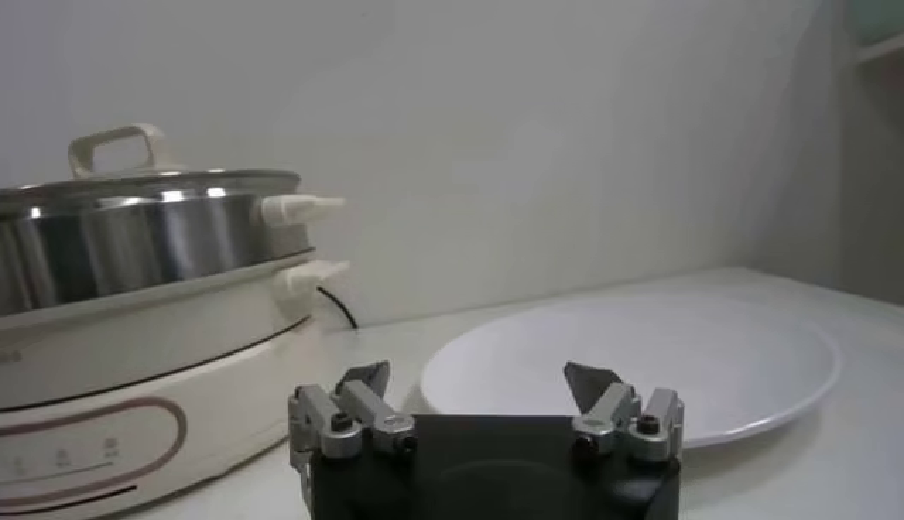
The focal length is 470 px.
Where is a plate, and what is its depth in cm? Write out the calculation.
Location: (749, 362)
Endpoints: (444, 346), (832, 385)
Apparent size = sqrt((832 - 444)^2 + (385 - 346)^2) = 390 px
Actual size: about 29.5 cm
Depth = focal length * actual size / apparent size = 470 * 29.5 / 390 = 35.6 cm
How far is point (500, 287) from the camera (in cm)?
75.1
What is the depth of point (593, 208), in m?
0.74
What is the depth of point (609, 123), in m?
0.71
